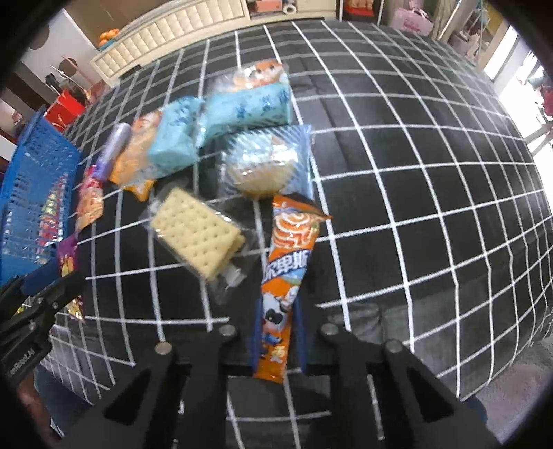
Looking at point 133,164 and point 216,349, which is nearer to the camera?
point 216,349

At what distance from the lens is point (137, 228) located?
168 millimetres

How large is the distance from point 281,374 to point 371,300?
0.078m

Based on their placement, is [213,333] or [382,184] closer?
[213,333]

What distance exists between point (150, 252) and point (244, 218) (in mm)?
91

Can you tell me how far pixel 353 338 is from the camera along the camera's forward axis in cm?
7.2

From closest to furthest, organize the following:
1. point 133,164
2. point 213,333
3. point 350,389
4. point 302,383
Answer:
point 350,389 → point 213,333 → point 302,383 → point 133,164

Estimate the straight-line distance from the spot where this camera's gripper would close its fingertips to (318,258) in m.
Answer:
0.036

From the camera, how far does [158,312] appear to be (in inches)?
5.86

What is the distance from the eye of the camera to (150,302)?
0.497 feet

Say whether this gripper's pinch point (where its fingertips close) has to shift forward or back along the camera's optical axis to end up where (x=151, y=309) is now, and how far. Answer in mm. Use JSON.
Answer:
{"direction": "forward", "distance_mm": 21}

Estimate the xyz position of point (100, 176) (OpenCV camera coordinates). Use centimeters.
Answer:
(-20.3, -6.6, 17.2)

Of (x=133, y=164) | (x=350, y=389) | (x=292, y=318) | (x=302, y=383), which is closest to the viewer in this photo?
(x=350, y=389)

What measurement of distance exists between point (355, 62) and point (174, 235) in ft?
0.904

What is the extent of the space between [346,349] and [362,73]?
0.264 m

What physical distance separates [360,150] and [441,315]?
0.496 feet

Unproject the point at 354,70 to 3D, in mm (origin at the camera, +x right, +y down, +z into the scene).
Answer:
(90, -191, 179)

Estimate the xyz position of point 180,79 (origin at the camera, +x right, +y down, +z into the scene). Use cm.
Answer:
(-13.3, -21.2, 21.0)

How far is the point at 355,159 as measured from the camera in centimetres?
15.6

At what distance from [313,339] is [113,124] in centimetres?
36.1

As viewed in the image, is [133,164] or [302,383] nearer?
[302,383]

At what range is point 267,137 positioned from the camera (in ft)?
0.469

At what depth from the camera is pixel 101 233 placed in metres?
0.174

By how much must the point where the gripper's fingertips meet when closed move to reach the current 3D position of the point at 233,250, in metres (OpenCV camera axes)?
(-0.030, -0.025, 0.009)

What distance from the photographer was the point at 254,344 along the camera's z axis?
0.245 feet

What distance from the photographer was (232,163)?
0.142m

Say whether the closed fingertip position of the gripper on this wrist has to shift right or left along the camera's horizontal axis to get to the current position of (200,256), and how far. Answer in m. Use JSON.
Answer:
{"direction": "left", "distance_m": 0.053}
